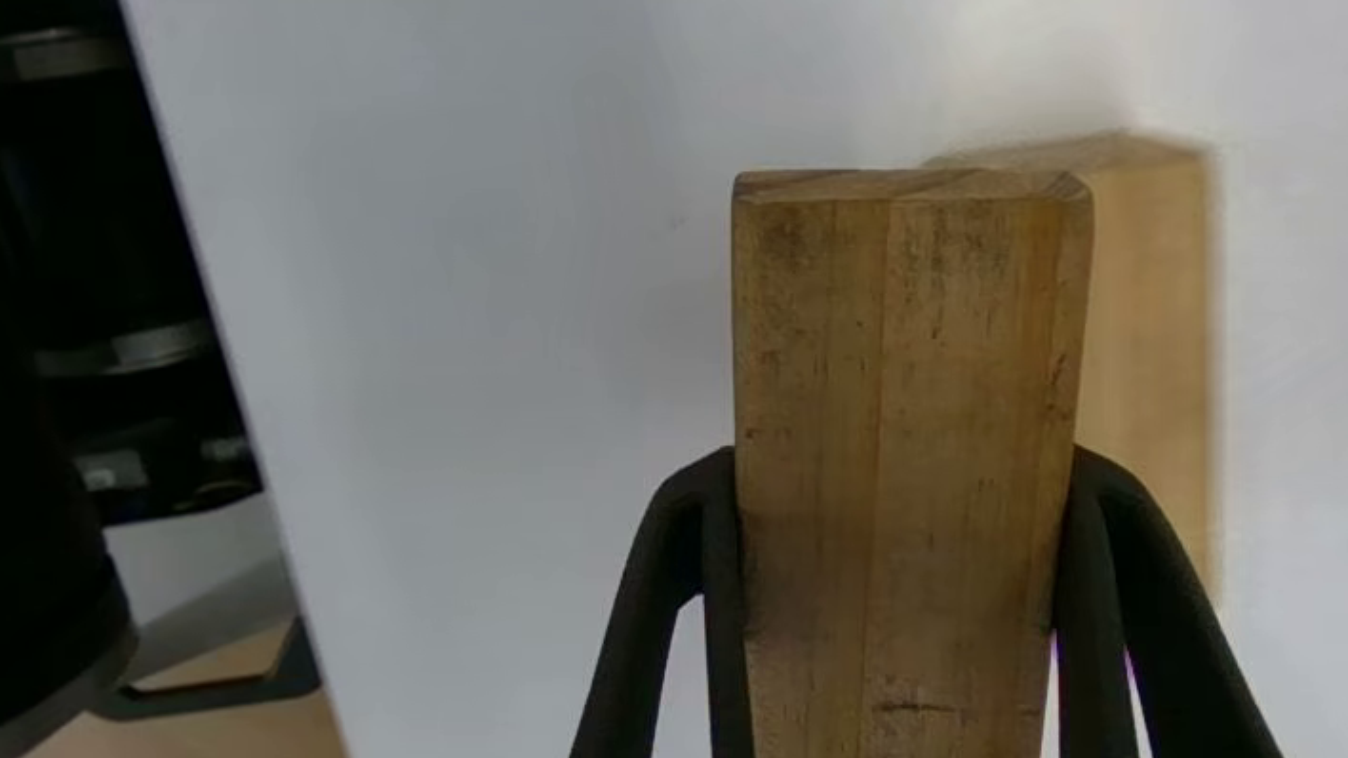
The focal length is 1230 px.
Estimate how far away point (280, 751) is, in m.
1.034
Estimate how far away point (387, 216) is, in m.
0.183
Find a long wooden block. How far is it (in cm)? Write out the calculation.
Pixel: (853, 677)
Edges: (737, 488), (1065, 488)
Size in pixels = 1065 - 737 = 328 px
Actual size ≈ 3.1 cm
Depth = focal length * actual size / size in pixels = 1230 * 3.1 / 328 = 11.6 cm
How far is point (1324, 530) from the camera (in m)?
0.222
